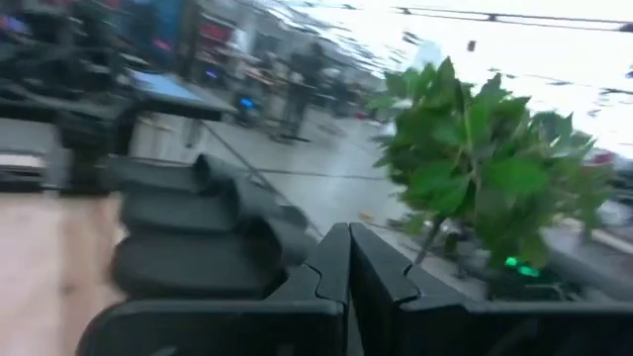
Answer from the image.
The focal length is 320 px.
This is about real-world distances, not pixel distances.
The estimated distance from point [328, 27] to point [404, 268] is 4.92m.
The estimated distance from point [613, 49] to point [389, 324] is 4.10m.
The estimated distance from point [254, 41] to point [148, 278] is 4.59m.
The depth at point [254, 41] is 4.35m.
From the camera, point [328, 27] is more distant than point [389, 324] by 4.42m.
